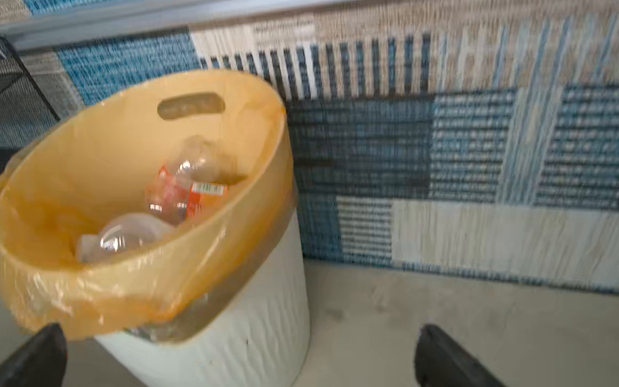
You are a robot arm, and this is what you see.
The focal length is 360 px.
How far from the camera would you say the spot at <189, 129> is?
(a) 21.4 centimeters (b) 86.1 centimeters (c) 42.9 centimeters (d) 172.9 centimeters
c

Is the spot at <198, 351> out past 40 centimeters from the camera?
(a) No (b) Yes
a

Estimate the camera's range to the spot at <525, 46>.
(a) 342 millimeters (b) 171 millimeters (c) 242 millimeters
a

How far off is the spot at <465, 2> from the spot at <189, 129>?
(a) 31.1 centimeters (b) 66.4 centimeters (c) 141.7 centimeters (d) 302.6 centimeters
a

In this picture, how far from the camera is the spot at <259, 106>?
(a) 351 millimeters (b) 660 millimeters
a

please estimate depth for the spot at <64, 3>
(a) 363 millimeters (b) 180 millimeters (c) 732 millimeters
a

